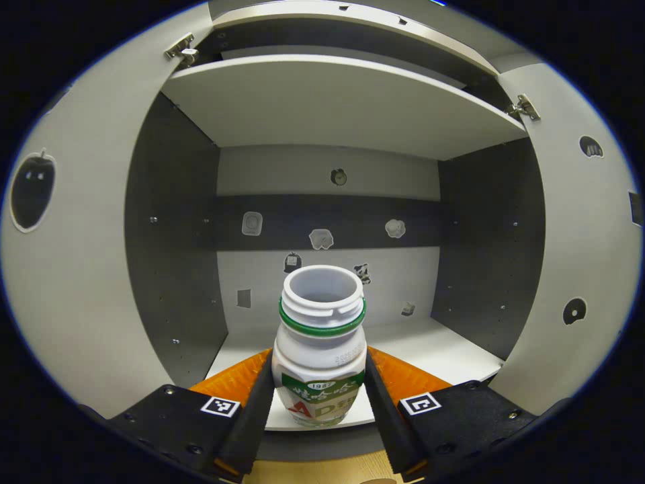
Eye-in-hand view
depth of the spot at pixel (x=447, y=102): 7.1 in
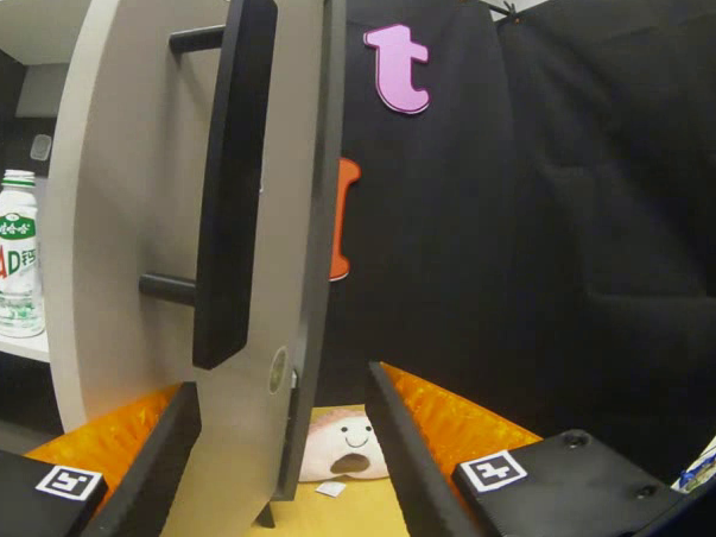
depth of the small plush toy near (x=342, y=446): 26.1 in
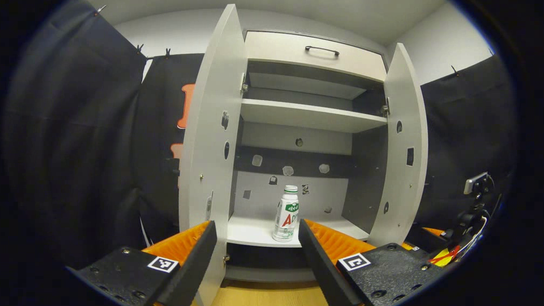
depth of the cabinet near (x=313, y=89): 25.9 in
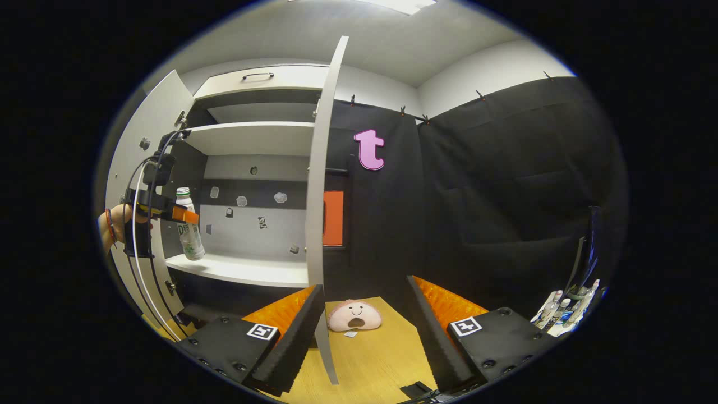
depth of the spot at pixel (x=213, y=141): 18.0 in
